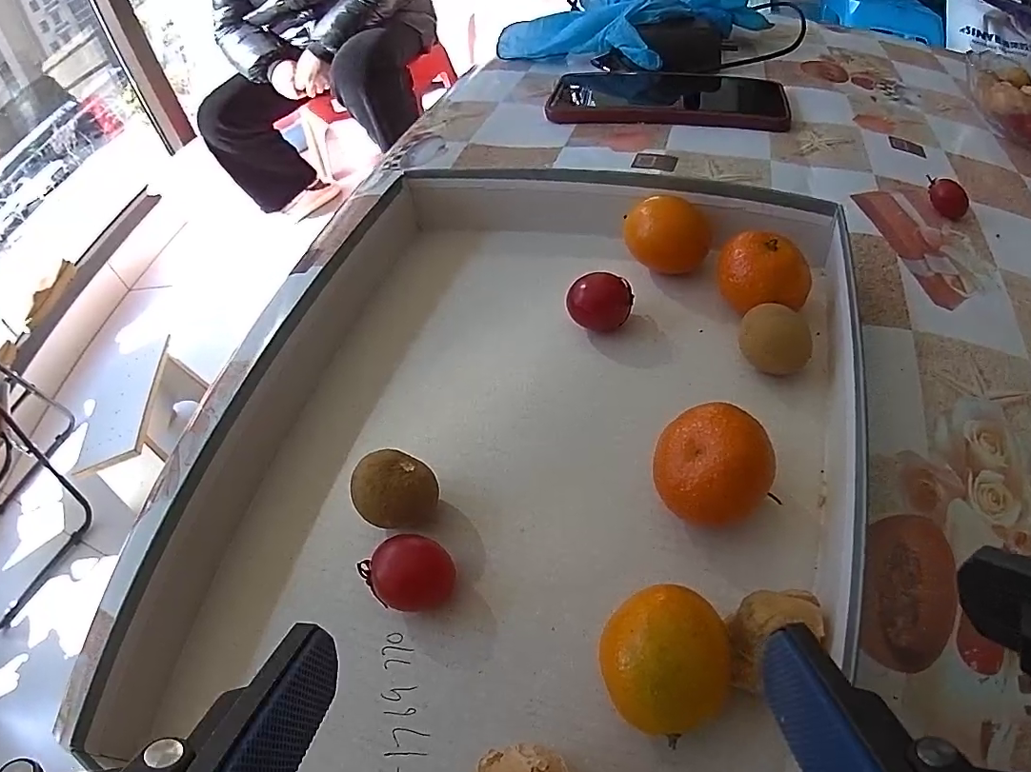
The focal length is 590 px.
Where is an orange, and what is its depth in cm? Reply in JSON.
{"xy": [712, 465], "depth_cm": 15.2}
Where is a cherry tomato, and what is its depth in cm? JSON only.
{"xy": [410, 572], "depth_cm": 15.8}
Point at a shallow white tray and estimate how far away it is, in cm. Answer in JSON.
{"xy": [431, 340], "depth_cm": 23.3}
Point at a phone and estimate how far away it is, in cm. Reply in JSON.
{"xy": [585, 95], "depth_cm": 33.4}
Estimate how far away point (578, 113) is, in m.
0.323
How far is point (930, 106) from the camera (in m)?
0.313
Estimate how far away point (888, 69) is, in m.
0.351
